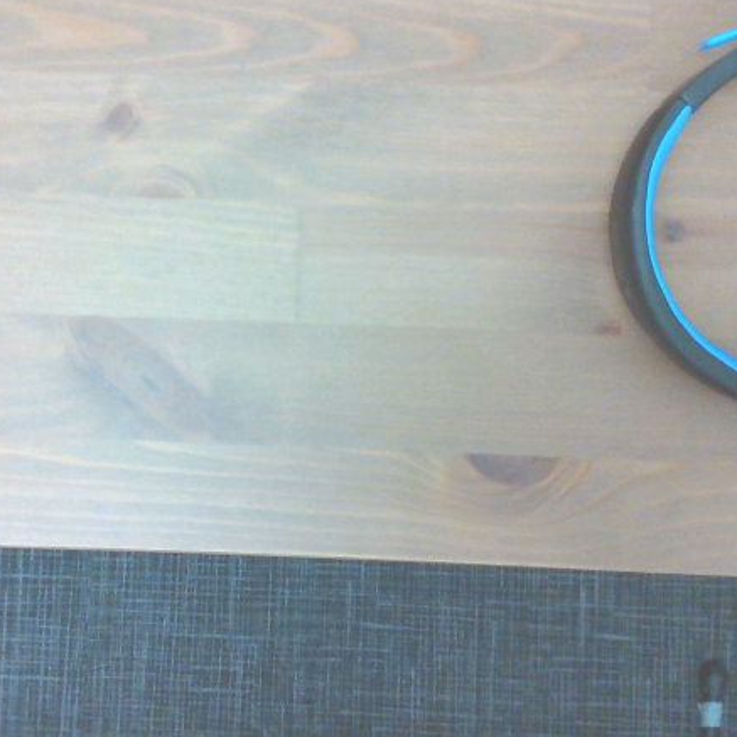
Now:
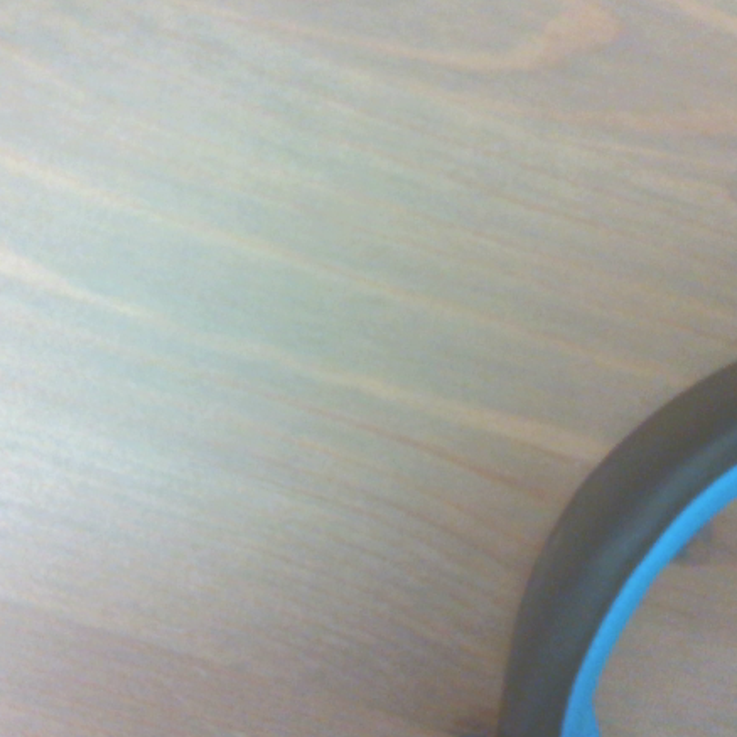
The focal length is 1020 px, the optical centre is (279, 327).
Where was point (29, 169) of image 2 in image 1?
[365, 163]
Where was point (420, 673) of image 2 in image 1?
[575, 316]
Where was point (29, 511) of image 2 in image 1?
[402, 293]
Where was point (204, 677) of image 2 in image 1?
[489, 339]
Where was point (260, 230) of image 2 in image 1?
[460, 160]
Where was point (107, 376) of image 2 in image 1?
[417, 234]
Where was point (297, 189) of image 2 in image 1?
[470, 140]
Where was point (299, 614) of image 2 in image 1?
[519, 306]
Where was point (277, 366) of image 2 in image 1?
[482, 211]
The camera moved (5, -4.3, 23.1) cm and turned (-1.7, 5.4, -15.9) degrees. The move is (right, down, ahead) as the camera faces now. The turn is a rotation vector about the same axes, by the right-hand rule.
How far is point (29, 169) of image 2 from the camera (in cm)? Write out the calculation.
In image 1: (365, 163)
Lens distortion: small
Without the rotation = (365, 163) rotated by (1.7, -5.4, 15.9) degrees = (316, 150)
Parallax in x = 316 - 29 = 287 px
Pixels from centre = 316 - 279 = 37 px
Depth = (focal length × move right - pixels from centre × move ahead) / parallax = (1020 × 5 - 37 × 23.1) / 287 = (5100 - 854.7) / 287 = 4245.3 / 287 = 14.8 cm
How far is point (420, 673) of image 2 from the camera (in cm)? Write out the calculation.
In image 1: (575, 316)
Lens distortion: small
Without the rotation = (575, 316) rotated by (1.7, -5.4, 15.9) degrees = (470, 353)
Parallax in y = 353 - 673 = -320 px
Pixels from centre = 353 - 327 = 26 px
Depth = (focal length × move down - pixels from centre × move ahead) / parallax = (1020 × (-4.3) - 26 × 23.1) / (-320) = (-4386 - 600.6) / (-320) = -4986.6 / (-320) = 15.6 cm
